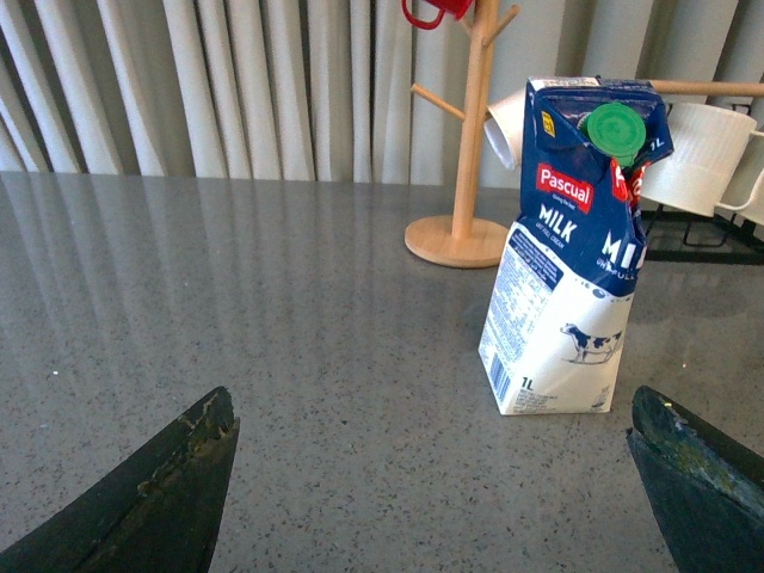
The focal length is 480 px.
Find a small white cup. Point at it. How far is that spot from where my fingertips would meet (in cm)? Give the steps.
Where the fingertips would meet: at (424, 394), depth ≈ 10.2 cm
Small white cup: at (688, 182), depth ≈ 46.5 cm
Ahead = object depth − fingertip depth = 46.5 − 10.2 = 36.3 cm
Right of the fingertips ≈ 29.2 cm
Down from the fingertips ≈ -13.2 cm
Straight-line distance = √(ahead² + right² + down²) = √(36.3² + 29.2² + (-13.2)²) = 48.4 cm
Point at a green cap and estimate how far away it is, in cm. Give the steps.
Position in the image: (614, 125)
Edges: (593, 112), (640, 147)
Size in the image = √((640 − 593)² + (147 − 112)²) = 59 px
True size ≈ 2.8 cm
Depth = focal length × true size ÷ size in the image = 480 × 2.8 ÷ 59 = 22.8 cm
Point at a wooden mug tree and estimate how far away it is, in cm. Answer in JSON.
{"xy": [462, 241], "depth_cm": 52.3}
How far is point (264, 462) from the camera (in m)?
0.27
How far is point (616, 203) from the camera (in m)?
0.22
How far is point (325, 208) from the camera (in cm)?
64.9
